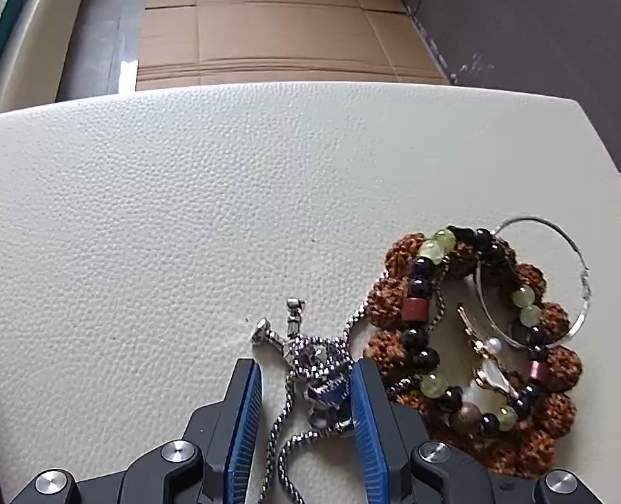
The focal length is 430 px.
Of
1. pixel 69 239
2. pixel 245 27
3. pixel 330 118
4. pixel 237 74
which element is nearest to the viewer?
pixel 69 239

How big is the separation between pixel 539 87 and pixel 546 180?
1.954ft

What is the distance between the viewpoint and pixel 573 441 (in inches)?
5.34

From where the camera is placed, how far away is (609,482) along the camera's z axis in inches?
5.10

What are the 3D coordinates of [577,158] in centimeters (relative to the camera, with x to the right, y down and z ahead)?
(15.3, -5.4, 20.4)

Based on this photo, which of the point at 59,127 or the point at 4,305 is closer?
the point at 4,305

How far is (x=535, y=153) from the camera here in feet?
0.65

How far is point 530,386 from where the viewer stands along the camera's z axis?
0.398 ft

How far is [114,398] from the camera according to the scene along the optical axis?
116 mm

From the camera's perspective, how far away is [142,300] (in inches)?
5.15

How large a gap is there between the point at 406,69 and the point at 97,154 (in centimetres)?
88.7

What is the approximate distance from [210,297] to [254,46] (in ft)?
2.76

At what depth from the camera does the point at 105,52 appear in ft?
2.50

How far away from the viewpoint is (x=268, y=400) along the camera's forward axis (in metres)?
0.13

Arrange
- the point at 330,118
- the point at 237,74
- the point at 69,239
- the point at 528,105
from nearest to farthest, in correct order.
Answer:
the point at 69,239, the point at 330,118, the point at 528,105, the point at 237,74

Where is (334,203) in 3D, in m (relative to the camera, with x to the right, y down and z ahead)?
(0.009, -0.019, 0.160)

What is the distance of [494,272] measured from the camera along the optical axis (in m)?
0.14

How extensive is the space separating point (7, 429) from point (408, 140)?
0.634ft

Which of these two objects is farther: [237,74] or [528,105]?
[237,74]

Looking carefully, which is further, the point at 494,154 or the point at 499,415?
the point at 494,154

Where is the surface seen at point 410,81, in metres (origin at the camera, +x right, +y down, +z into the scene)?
(0.222, -0.381, 0.876)

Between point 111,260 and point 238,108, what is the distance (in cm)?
8.3

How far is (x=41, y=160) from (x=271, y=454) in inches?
5.52
